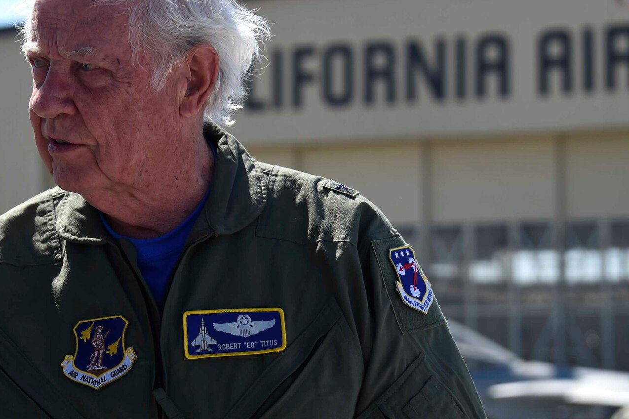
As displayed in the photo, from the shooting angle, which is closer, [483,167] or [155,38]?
[155,38]

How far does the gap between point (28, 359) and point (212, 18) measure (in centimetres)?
86

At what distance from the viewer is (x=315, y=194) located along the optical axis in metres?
2.54

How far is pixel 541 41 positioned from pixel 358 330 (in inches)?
837

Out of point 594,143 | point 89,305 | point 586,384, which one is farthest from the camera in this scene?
point 594,143

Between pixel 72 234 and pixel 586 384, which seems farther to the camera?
pixel 586 384

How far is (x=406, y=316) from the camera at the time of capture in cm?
242

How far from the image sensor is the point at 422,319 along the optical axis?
246 cm

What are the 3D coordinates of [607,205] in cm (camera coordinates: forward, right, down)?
(2299, 602, -9)

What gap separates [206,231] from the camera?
7.88ft

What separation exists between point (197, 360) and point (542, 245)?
70.7 feet

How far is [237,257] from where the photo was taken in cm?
242

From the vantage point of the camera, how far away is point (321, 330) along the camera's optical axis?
235cm

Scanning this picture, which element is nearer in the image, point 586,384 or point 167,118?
point 167,118

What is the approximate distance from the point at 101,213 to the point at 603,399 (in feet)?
51.3

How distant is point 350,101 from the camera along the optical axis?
24.2 metres

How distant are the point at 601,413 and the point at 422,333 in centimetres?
1554

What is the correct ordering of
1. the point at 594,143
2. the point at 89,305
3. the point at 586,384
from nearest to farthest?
the point at 89,305 < the point at 586,384 < the point at 594,143

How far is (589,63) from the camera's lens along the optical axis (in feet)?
74.0

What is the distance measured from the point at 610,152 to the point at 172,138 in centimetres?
2168

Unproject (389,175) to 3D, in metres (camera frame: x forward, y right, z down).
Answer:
(24.28, 1.65, -0.74)

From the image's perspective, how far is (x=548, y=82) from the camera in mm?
22859

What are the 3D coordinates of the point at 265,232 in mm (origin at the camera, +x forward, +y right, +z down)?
(2464, -110, 51)
